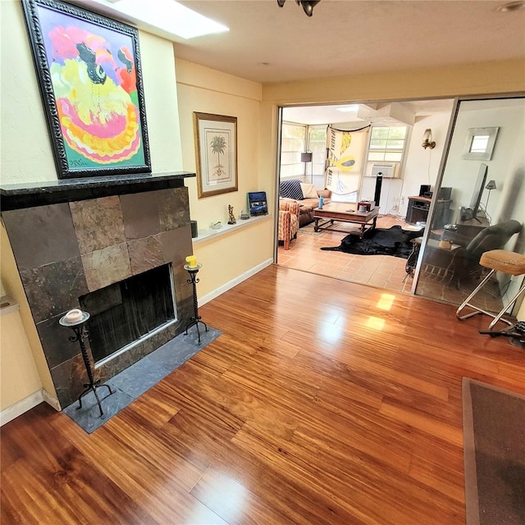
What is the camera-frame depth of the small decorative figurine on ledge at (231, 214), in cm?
350.6
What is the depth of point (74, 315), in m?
1.66
